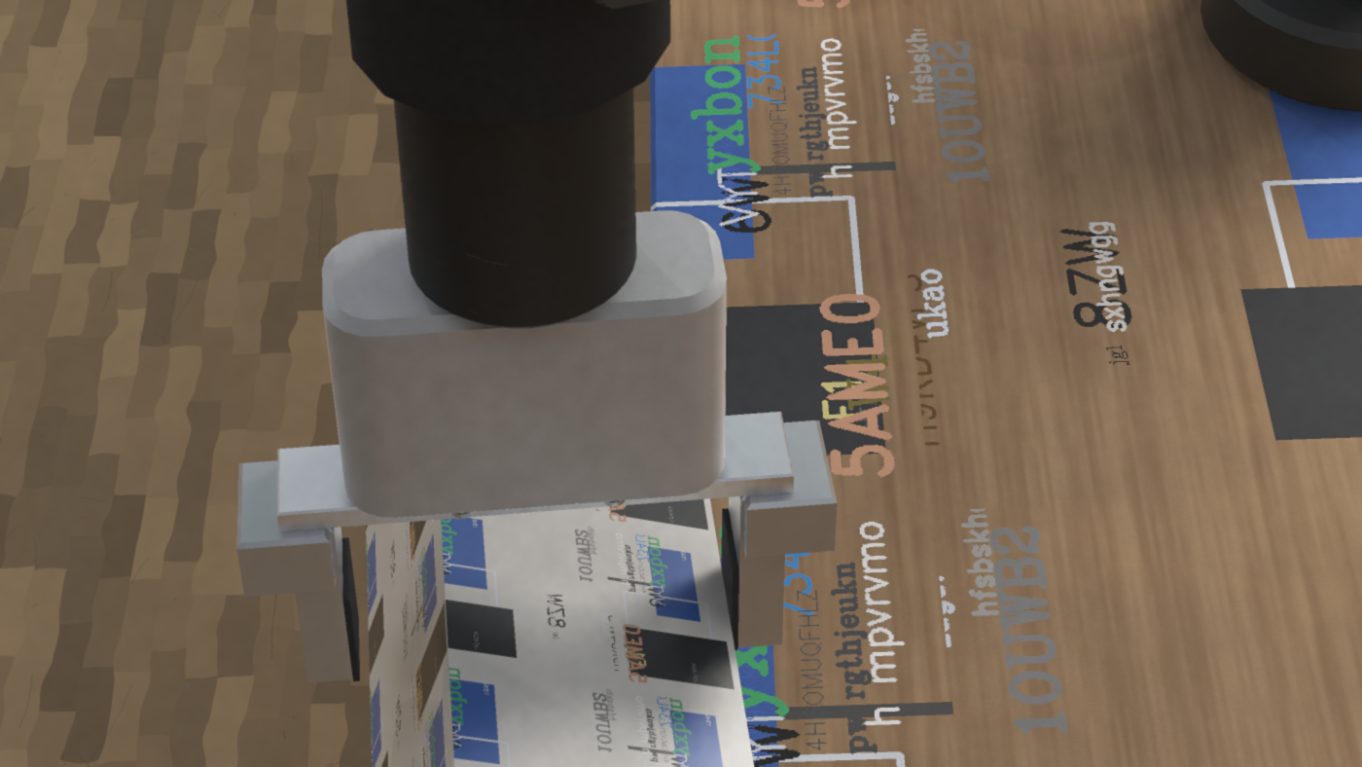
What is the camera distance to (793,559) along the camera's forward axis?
0.815 meters

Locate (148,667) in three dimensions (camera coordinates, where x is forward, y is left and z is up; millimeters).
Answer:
(1619, 325, -173)

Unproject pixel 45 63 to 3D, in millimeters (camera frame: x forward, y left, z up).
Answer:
(2034, 488, 245)

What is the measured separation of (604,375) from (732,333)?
1.059 feet

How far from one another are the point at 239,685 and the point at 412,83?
45.35 inches

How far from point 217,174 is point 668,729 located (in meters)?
1.396

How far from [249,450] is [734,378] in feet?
3.032

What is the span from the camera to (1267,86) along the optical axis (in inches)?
37.68

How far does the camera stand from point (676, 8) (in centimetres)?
100.8

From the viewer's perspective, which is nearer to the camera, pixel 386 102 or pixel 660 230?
pixel 660 230

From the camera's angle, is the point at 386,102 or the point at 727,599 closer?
the point at 727,599

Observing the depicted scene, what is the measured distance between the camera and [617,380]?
0.566 m

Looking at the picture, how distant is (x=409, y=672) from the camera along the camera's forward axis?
63.3 centimetres

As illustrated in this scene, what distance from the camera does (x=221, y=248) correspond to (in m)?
1.880

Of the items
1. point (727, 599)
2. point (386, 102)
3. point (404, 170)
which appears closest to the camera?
point (404, 170)

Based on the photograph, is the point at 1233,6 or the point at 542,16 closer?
the point at 542,16

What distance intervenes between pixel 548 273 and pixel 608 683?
0.377 feet

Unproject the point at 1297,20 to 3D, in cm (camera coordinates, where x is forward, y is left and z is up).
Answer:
(93.5, -21.7, 12.8)

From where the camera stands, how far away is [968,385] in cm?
86.4

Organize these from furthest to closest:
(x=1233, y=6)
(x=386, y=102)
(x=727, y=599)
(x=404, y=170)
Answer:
(x=386, y=102)
(x=1233, y=6)
(x=727, y=599)
(x=404, y=170)

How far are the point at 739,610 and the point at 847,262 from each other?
0.979 ft

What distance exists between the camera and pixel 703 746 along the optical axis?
600 mm

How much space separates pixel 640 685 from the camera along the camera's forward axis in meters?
0.608
